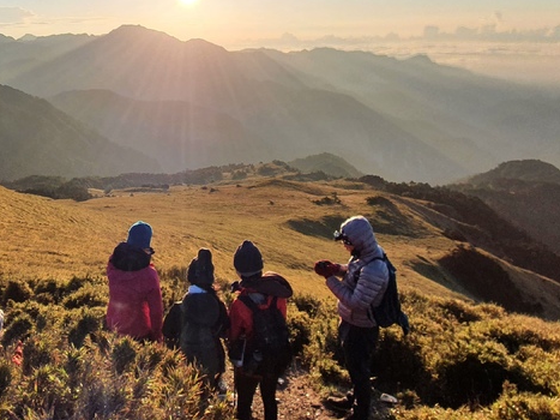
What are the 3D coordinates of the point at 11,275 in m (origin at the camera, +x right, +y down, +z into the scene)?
(-7.07, 1.81, 11.63)

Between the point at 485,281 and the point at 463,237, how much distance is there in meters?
16.7

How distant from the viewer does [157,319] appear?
624 cm

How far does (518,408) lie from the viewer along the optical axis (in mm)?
6046

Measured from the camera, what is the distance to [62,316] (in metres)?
8.86

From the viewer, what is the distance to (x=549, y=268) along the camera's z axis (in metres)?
57.2

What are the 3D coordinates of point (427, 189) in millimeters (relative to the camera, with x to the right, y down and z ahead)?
(19733, -3391, 78980)

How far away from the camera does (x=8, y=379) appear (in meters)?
3.96

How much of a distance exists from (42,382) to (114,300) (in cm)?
208

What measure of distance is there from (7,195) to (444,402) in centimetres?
3938

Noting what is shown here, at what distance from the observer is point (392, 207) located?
183 ft

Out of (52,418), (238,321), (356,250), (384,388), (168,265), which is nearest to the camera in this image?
(52,418)

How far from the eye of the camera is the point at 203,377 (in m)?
5.59

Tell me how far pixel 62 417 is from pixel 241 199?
52311 millimetres

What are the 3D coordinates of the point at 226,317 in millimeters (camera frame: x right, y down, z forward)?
(-735, 1298, 6058)

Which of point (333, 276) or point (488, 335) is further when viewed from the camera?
point (488, 335)

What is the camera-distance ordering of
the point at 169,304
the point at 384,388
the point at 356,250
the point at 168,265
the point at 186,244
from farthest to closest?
1. the point at 186,244
2. the point at 168,265
3. the point at 169,304
4. the point at 384,388
5. the point at 356,250

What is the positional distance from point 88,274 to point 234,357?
871cm

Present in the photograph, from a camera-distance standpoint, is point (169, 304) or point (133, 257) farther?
point (169, 304)

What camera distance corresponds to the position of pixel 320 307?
41.0 ft

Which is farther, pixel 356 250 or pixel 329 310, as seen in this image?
pixel 329 310

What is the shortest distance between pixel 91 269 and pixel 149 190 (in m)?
58.5

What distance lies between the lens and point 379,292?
6.60 metres
